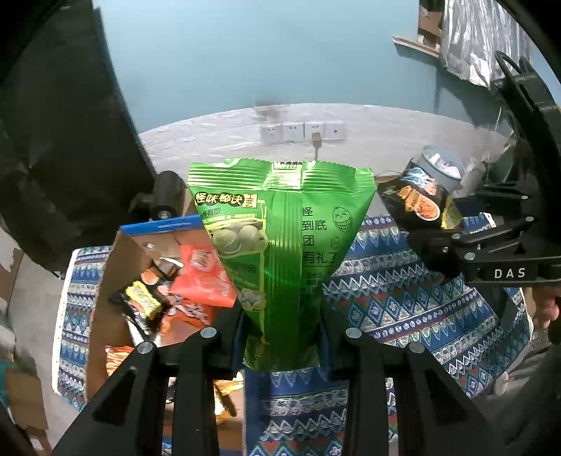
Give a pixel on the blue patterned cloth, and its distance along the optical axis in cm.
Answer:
[403,302], 31.8 cm

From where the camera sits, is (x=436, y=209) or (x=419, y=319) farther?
(x=419, y=319)

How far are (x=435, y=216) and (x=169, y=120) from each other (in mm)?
867

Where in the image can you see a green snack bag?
[277,239]

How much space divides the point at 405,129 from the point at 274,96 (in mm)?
595

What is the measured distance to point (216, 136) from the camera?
2.480ft

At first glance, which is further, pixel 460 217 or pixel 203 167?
pixel 460 217

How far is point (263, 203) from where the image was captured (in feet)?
0.25

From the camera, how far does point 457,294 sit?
308 millimetres

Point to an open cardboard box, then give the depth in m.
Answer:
(116, 281), 0.269 m

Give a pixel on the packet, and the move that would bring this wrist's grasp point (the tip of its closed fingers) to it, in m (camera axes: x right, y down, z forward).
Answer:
(416,200), offset (0.099, -0.061, 0.001)

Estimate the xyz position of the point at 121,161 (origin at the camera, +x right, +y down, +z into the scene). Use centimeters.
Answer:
(-56.7, -27.0, 58.9)

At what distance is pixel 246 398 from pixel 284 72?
0.83 metres

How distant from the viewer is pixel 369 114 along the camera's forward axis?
711 mm

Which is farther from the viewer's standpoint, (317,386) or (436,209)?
(317,386)

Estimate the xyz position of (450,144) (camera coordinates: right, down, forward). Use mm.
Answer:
(908, -488, 793)

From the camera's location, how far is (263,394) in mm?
237

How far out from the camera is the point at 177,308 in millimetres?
217

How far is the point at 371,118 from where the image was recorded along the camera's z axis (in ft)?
2.38

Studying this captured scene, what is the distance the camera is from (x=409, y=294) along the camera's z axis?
32.4cm

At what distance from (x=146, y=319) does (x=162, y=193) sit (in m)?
0.65
